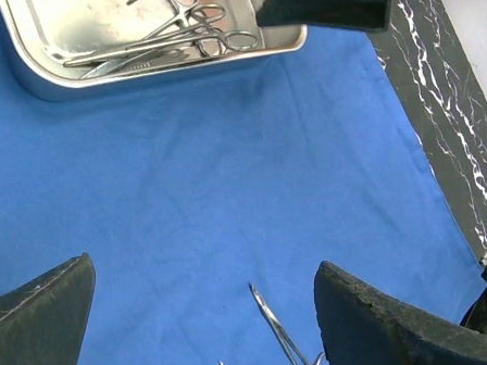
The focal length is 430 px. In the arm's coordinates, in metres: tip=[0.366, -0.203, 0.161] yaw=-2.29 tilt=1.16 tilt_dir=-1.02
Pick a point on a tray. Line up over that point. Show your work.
Tray: pixel (60, 2)
Going straight down, the gripper lands at: (76, 282)
Gap right in the picture ≈ -0.024 m
Gap up in the picture ≈ 0.185 m
Picture right, in the arm's axes = (cos(yaw), sin(yaw)) = (cos(-2.29), sin(-2.29)) = (-0.659, -0.752)
Picture up, in the arm's axes = (-sin(yaw), cos(yaw)) = (0.752, -0.659)
Move = gap right × picture right + gap up × picture up = -0.024 × (-0.659, -0.752) + 0.185 × (0.752, -0.659) = (0.155, -0.104) m
Target = tip + move = (0.366, -0.203) + (0.155, -0.104) = (0.521, -0.307) m
Distance to move = √(0.155² + (-0.104)²) = 0.187 m
Lined up before the move (within 0.02 m)? 0.187 ≥ 0.02, so no
